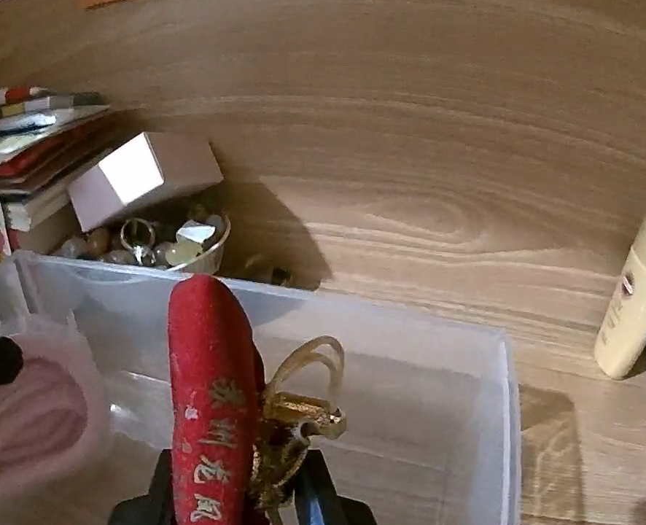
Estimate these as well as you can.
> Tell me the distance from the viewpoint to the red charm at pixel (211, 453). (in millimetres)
Close to 79 millimetres.
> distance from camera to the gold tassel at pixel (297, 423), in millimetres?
The camera is 105 millimetres from the gold tassel at pixel (297, 423).
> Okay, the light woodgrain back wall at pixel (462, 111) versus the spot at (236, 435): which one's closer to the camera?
the spot at (236, 435)
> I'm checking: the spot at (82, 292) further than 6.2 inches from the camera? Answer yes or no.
yes
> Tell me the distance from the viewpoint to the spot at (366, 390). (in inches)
7.8 inches.
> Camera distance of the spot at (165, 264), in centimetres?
It's about 24.5 centimetres away.
